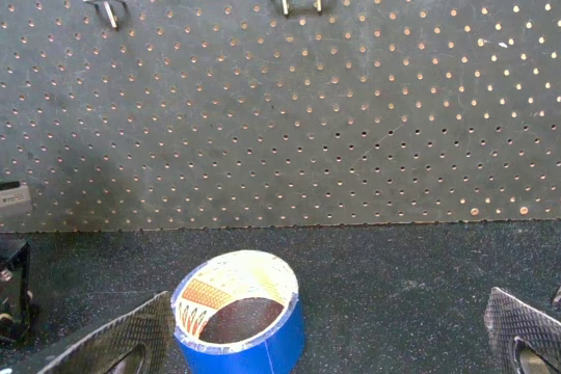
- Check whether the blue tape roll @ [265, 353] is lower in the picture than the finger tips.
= Yes
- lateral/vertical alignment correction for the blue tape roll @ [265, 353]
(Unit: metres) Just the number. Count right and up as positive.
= -0.042, -0.119
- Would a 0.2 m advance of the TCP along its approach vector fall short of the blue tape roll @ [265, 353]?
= No
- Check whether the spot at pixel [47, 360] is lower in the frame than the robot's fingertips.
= Yes
